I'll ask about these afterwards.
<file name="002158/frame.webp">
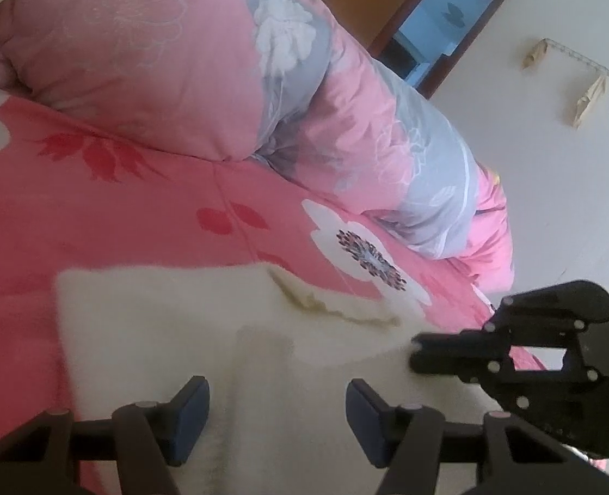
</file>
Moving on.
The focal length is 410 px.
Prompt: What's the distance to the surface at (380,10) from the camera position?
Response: 96.9 inches

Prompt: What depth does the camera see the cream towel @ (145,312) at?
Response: 7.1 inches

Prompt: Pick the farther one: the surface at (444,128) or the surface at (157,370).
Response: The surface at (444,128)

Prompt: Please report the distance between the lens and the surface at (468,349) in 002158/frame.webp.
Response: 8.6 inches

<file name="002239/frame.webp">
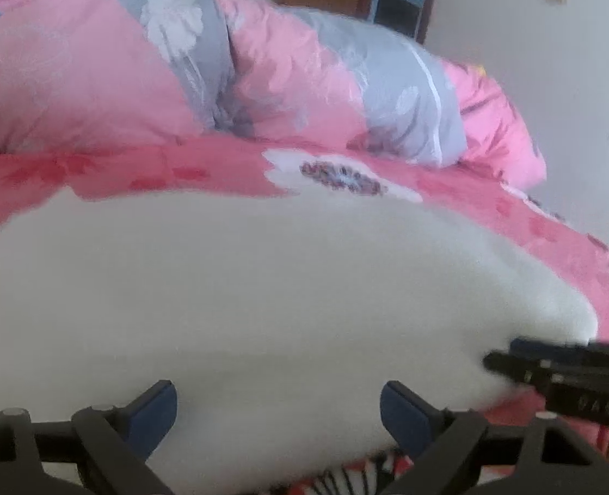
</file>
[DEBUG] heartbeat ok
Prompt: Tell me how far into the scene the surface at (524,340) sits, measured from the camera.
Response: 9.4 inches

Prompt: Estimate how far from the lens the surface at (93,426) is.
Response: 3.1 inches

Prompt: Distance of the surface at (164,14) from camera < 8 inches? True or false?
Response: False

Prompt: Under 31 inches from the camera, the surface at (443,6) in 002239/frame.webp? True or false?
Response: False

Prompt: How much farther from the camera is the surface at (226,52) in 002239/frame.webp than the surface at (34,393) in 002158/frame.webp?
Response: 17.3 inches

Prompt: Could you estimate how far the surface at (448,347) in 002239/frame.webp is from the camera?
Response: 8.8 inches

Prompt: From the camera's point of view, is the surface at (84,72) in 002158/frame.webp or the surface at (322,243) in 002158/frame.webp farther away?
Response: The surface at (322,243) in 002158/frame.webp

